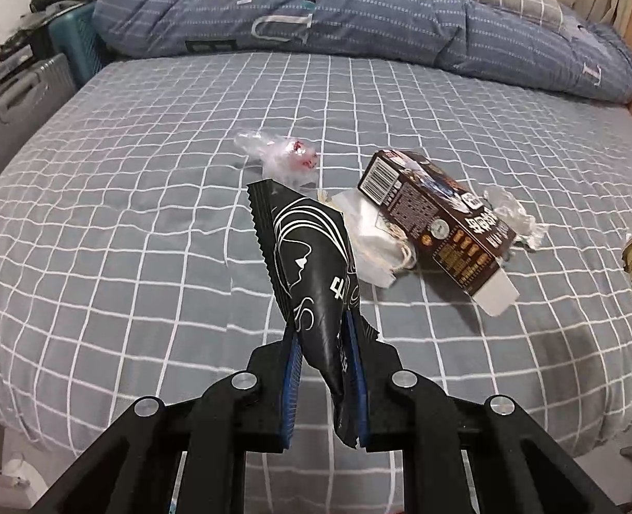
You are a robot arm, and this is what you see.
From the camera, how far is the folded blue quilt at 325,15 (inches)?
Around 23.5 inches.
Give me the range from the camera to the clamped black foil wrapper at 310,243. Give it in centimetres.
I'd say 10.8 centimetres.
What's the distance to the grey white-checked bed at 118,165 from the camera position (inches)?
Close to 15.6 inches.
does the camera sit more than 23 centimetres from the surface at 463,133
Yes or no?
Yes.
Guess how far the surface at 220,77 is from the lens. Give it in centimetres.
Roughly 60.4 centimetres from the viewpoint.
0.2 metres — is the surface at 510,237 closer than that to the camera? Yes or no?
No.
